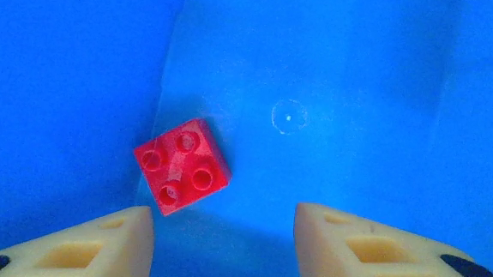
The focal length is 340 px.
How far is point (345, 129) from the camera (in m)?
0.152
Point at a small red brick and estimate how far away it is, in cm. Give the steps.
Position in the image: (183, 166)
Edges: (147, 183), (219, 148)
Apparent span = sqrt((219 - 147)**2 + (183 - 148)**2) = 80 px
True span ~ 3.5 cm
Depth = focal length * true span / apparent span = 340 * 3.5 / 80 = 14.9 cm
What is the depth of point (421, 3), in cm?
15.0
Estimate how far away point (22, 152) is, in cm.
8.0
